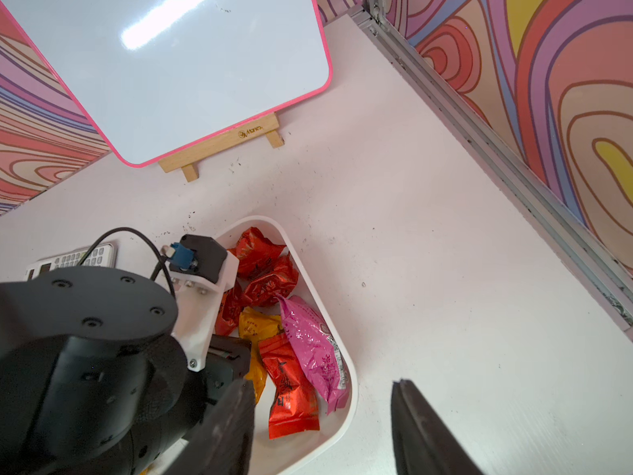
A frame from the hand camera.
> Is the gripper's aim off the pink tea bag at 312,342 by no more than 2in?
No.
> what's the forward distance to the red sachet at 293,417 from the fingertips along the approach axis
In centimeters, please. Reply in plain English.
Measured along the approach axis, the fingertips are short of the red sachet at 293,417 by 12.3cm.
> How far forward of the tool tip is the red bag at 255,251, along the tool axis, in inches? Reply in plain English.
Ignoring sideways offset, the red bag at 255,251 is ahead of the fingertips along the gripper's axis by 9.4in.
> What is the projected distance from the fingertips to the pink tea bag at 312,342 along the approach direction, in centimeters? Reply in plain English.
The axial distance from the jaws to the pink tea bag at 312,342 is 15.7cm.
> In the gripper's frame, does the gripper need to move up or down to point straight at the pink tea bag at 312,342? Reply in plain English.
To aim directly at the pink tea bag at 312,342, the end effector must shift, in its own frame, down.
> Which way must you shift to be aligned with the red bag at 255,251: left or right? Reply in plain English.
Measured against the claw, the red bag at 255,251 lies left.
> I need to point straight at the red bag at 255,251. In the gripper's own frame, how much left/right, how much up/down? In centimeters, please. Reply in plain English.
The alignment correction needed for the red bag at 255,251 in the tool frame is 9.6cm left and 7.6cm down.
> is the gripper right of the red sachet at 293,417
Yes.
